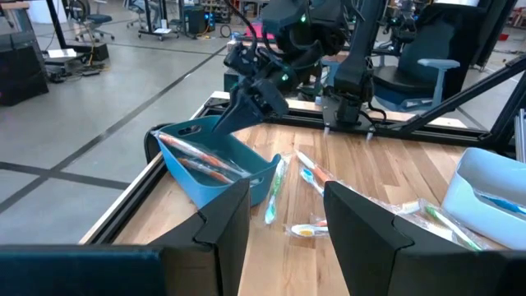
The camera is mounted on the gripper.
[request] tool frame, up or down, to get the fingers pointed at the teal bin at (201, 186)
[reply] You'd move down.
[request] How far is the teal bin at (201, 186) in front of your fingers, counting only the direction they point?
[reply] It's 22.4 centimeters.
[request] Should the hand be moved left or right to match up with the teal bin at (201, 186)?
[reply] From what I can see, left.
